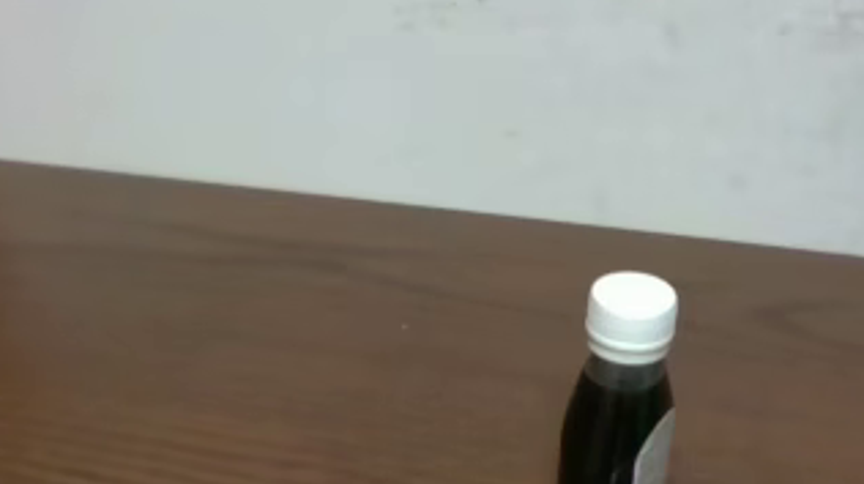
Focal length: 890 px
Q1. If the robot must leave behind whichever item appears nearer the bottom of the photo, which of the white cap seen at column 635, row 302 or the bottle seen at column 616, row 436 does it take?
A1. The white cap.

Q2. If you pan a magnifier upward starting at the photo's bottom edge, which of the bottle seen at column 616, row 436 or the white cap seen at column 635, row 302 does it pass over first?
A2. The bottle.

